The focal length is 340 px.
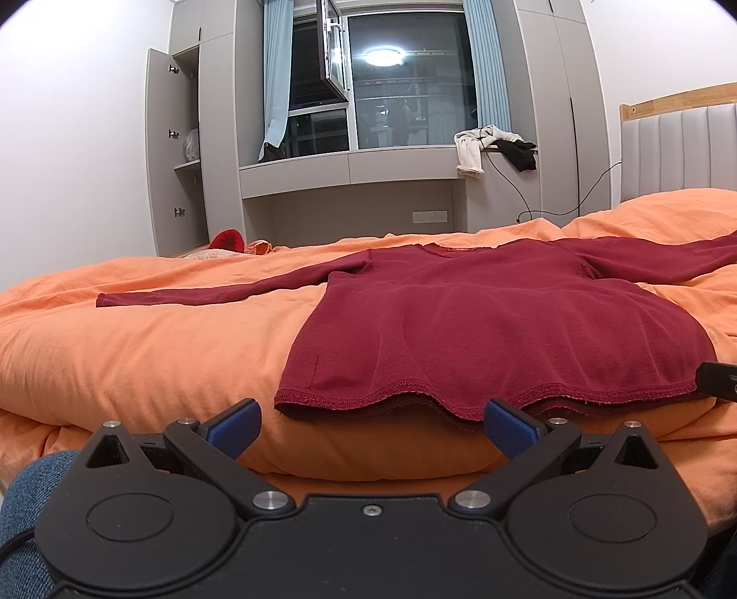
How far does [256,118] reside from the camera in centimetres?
207.5

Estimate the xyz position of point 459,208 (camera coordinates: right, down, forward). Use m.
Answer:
(0.568, -0.730, 2.226)

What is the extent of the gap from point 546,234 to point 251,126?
2.126 metres

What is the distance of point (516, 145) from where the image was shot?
1.776 metres

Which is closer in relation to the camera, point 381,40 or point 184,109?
point 184,109

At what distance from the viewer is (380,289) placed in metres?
0.385

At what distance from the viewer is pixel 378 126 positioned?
8.386ft

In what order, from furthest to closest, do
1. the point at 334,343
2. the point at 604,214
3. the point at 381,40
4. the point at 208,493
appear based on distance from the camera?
the point at 381,40
the point at 604,214
the point at 334,343
the point at 208,493

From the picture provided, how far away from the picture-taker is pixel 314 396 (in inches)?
7.62

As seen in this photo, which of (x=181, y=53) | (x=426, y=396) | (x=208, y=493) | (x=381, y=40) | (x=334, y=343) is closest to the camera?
(x=208, y=493)

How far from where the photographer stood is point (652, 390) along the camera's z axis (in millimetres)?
174

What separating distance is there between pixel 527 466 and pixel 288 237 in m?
2.666

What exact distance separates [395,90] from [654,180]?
2.195 m

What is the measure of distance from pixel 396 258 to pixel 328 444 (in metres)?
0.451

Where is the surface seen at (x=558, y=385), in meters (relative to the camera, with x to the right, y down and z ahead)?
(0.106, 0.040, 0.178)

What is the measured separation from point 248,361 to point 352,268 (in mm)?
349

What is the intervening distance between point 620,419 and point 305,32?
3.203m

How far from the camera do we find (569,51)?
1501 mm

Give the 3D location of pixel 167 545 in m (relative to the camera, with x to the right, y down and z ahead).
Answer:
(-0.038, 0.042, 0.044)

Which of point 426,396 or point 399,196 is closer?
point 426,396

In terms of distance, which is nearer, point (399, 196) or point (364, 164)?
point (364, 164)

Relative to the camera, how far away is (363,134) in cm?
257.1

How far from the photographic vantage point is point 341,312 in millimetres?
291
